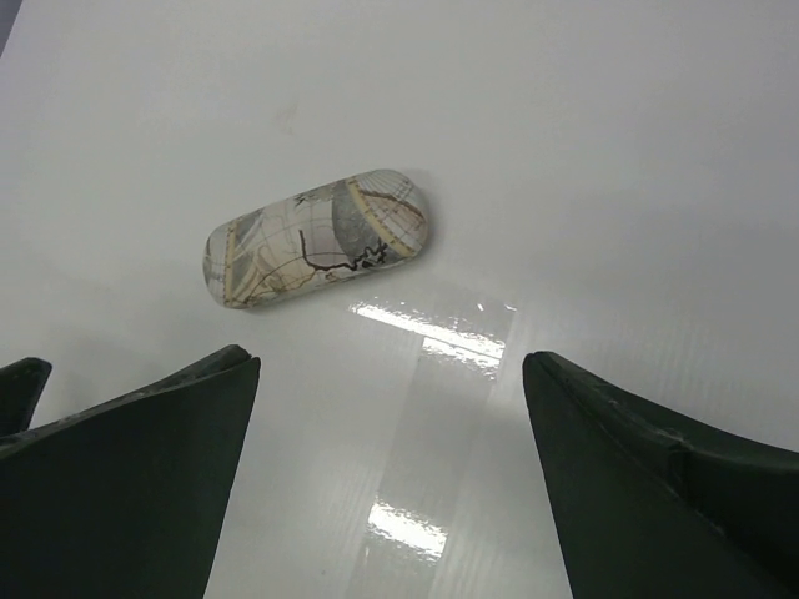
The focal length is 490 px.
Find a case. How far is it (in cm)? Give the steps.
Position in the image: (317, 237)
Edge pixels: (300, 193), (328, 285)
Size in pixels = sqrt((328 - 300)^2 + (285 - 193)^2) = 96 px
True size ≈ 6.1 cm
Depth = focal length * true size / size in pixels = 490 * 6.1 / 96 = 31.1 cm
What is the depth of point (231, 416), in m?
0.13
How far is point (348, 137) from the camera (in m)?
0.35
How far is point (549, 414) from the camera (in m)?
0.12
